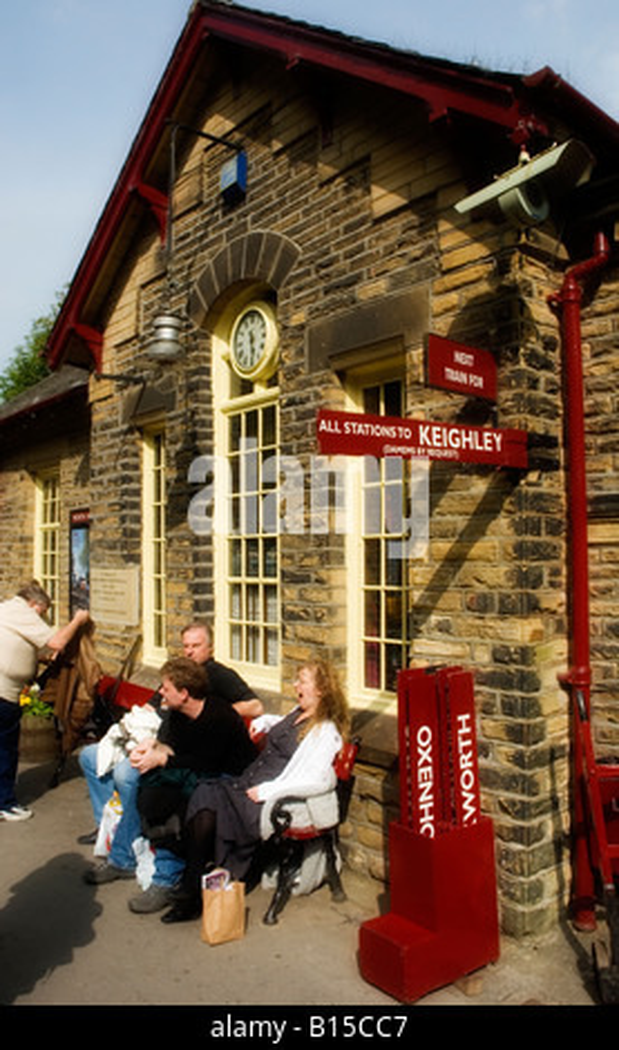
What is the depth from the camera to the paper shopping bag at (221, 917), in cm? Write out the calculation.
Edges: (227, 883), (227, 943)
True size parallel to the image plane ≈ 30.6 cm
Size in pixels = 943 - 883 = 60 px
Focal length ≈ 790 px
Depth = focal length × true size / size in pixels = 790 × 30.6 / 60 = 402.9 cm
